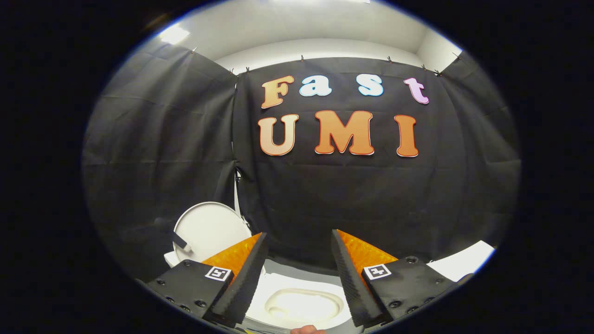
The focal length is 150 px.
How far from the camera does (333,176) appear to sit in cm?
95.6

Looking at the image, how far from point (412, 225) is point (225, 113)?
1768 millimetres

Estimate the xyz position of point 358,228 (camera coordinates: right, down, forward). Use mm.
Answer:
(396, 469, 908)

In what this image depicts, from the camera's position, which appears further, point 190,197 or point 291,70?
point 291,70

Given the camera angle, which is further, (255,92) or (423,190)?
(255,92)

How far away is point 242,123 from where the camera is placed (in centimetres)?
116.3

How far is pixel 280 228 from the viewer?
3.814 feet

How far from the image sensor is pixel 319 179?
99.1 cm

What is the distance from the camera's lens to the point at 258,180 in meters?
1.226

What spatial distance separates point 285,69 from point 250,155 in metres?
0.949

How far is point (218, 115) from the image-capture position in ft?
3.288

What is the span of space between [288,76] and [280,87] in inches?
5.80

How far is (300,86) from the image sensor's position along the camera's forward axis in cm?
100.9

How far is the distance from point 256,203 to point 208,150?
0.677m

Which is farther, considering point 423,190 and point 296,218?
point 296,218

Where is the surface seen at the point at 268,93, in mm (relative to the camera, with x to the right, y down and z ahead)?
(-279, -738, 1097)

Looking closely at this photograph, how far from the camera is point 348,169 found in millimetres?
919

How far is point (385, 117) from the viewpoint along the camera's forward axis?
2.667ft

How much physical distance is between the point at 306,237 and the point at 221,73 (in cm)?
174.4

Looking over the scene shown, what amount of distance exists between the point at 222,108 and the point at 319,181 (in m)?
1.031

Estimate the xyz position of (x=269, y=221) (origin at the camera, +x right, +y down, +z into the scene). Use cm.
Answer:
(-27.0, 51.1, 119.4)
